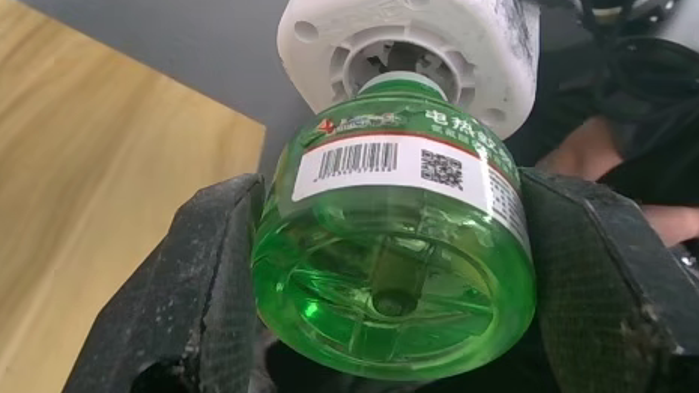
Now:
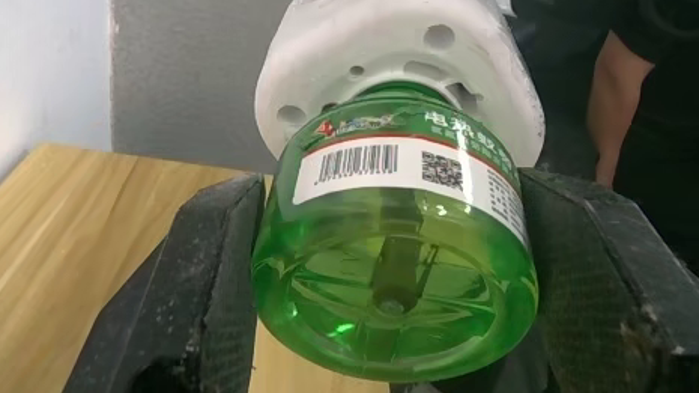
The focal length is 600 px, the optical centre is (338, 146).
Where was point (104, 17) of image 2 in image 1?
out of view
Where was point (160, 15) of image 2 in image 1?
out of view
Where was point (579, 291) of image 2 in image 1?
on the gripper
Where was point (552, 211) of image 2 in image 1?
on the gripper
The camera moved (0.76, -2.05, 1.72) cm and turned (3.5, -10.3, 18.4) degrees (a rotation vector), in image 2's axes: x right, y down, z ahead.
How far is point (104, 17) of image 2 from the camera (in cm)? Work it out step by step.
Same point in image 1: out of view, so can't triangulate
Depth ~ 67.9 cm
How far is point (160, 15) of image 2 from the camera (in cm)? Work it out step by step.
Same point in image 1: out of view, so can't triangulate
Depth ~ 72.3 cm
